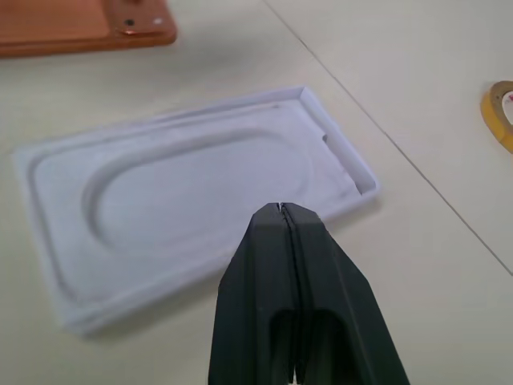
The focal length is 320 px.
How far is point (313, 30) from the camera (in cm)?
30.1
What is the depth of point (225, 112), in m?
0.217
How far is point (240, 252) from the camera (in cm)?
7.2
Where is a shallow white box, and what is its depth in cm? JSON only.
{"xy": [141, 208], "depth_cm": 16.7}
